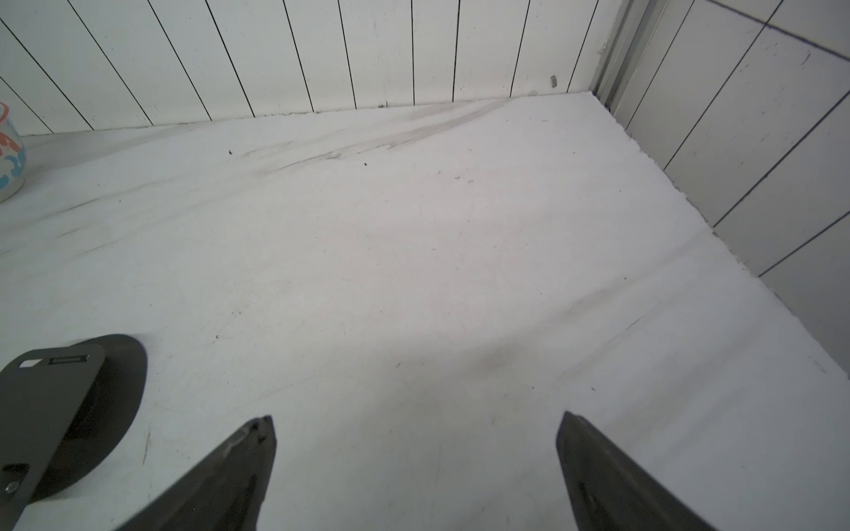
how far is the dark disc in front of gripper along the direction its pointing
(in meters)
0.047

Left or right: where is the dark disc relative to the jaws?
left

